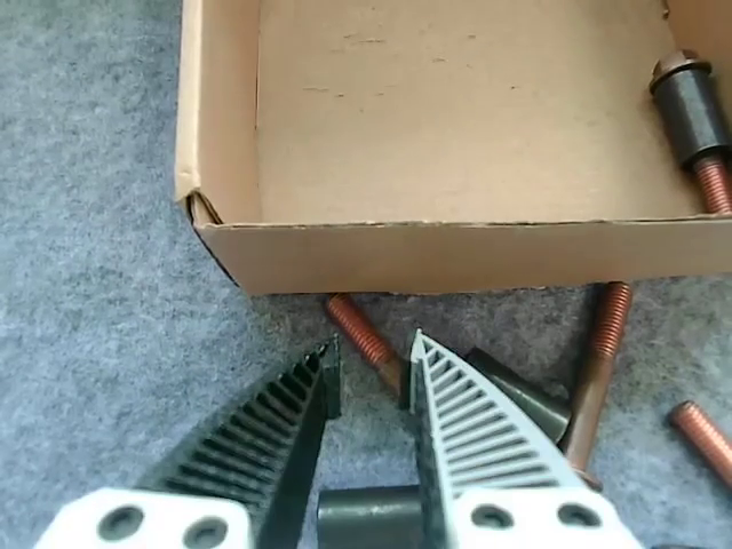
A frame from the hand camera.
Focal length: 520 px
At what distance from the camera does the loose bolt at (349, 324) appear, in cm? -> Close to 15.8 cm.
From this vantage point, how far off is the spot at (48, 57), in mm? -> I'd estimate 195 mm.
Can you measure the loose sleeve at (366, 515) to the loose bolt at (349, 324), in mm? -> Straight line: 53 mm.
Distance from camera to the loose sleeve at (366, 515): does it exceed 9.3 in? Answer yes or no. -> no
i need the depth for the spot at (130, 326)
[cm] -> Estimated at 16.2 cm.
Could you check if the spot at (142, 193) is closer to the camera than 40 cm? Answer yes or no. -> yes
